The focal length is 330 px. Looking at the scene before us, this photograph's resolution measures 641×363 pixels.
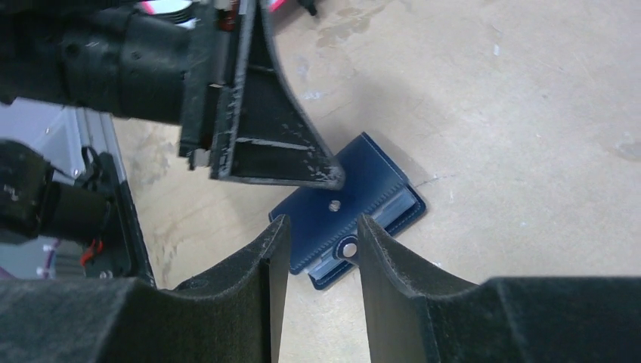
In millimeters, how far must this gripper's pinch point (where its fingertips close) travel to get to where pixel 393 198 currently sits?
90

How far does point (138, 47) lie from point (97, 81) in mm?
27

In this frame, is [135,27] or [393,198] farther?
[393,198]

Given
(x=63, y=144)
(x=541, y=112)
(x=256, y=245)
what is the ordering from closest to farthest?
(x=256, y=245) < (x=541, y=112) < (x=63, y=144)

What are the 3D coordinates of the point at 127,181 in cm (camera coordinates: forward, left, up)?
(41.8, 25.6, 0.7)

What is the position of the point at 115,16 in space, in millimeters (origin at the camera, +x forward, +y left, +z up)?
(161, 105, 85)

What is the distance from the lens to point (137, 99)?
0.557 feet

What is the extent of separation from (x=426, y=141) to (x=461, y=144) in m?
0.025

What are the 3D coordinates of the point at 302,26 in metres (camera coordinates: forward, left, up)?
(0.354, 0.026, 0.174)

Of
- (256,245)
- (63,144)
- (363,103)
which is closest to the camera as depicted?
(256,245)

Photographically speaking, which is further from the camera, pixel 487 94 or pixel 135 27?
pixel 487 94

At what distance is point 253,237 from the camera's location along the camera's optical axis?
0.298m

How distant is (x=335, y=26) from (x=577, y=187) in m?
0.256

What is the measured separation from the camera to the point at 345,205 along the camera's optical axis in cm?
23.8

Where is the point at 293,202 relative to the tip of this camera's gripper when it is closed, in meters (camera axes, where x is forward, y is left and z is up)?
(0.110, 0.024, 0.003)

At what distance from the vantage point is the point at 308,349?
0.242 metres

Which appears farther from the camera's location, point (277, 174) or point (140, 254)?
point (140, 254)

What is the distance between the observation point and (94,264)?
1.231 feet

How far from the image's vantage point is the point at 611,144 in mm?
195

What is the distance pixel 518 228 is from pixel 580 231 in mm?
32

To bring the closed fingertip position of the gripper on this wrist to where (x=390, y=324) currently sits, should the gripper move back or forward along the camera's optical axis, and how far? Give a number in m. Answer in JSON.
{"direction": "back", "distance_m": 0.080}

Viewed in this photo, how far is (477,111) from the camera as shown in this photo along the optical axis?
23.9cm

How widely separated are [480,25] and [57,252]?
548 millimetres

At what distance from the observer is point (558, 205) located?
7.79 inches

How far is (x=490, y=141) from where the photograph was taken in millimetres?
228

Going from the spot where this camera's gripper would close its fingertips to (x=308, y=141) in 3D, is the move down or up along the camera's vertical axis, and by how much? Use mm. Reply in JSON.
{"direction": "up", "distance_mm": 43}

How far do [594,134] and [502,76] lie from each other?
0.236 ft
